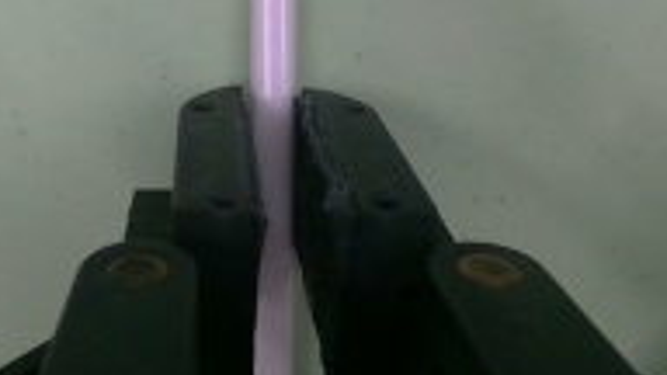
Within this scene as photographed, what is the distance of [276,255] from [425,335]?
1.07 inches

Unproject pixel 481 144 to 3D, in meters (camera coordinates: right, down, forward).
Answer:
(0.020, -0.006, 0.111)

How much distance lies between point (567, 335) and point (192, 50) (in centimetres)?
6.1

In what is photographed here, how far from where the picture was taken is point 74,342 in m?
0.06

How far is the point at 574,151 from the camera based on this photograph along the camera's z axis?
4.42 inches

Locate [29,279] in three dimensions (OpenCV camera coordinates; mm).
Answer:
(-45, 14, 109)

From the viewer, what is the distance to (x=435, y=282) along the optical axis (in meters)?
0.07

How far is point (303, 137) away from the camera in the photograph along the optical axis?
86 mm

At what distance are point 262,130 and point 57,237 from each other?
0.123ft

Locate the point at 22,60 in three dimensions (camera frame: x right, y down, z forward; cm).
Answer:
(-4.4, -1.8, 10.0)

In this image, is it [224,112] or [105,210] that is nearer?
[224,112]

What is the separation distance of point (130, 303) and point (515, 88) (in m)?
0.07

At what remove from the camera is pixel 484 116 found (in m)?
0.11

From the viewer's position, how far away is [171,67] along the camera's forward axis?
103mm

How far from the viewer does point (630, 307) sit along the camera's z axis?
119mm

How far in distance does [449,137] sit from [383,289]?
0.04 meters

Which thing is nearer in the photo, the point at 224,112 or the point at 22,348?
the point at 224,112

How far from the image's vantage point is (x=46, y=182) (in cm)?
10.5

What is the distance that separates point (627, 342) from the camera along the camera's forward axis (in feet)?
0.40

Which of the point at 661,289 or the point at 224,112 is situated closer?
the point at 224,112
